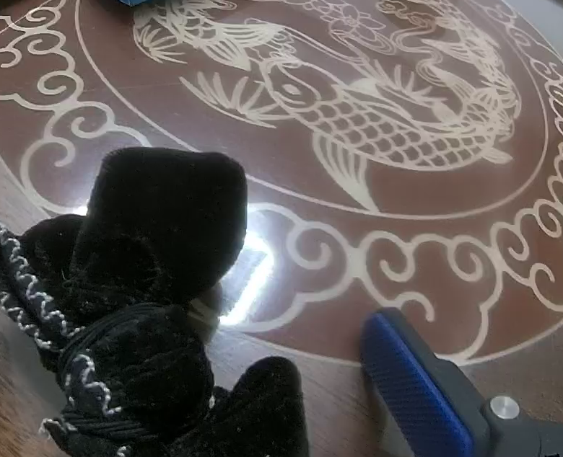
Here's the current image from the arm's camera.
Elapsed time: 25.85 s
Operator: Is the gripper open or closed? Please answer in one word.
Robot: Open
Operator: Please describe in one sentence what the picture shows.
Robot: A black velvety object with white stitching lies on a glossy brown surface decorated with pale fish and scroll designs, with a blue-padded gripper finger visible at the lower right.
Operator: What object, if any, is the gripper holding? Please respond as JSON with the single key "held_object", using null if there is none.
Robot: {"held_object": null}
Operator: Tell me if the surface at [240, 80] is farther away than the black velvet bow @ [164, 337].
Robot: yep
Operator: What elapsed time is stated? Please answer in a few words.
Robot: 25.85 seconds
